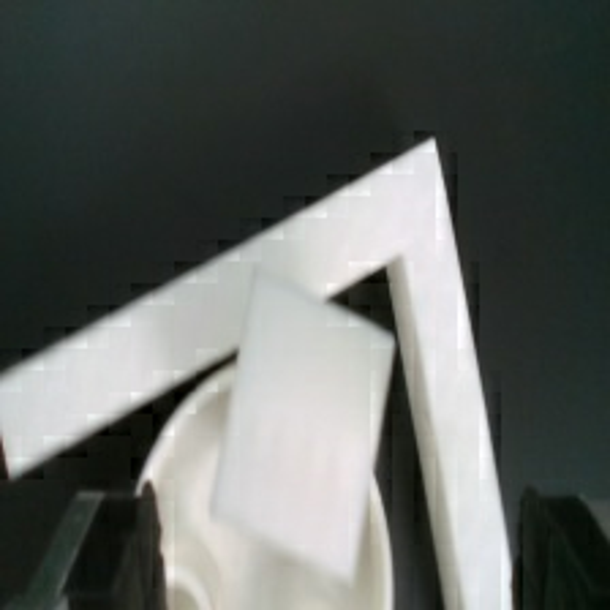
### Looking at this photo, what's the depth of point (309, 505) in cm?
~10.3 centimeters.

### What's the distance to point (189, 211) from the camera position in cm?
~18.8 centimeters.

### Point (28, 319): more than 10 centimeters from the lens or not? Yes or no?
Yes.

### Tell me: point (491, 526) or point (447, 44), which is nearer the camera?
Point (491, 526).

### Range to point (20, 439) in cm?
~15.4 centimeters.

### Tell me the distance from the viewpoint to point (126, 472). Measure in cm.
~18.6 centimeters.

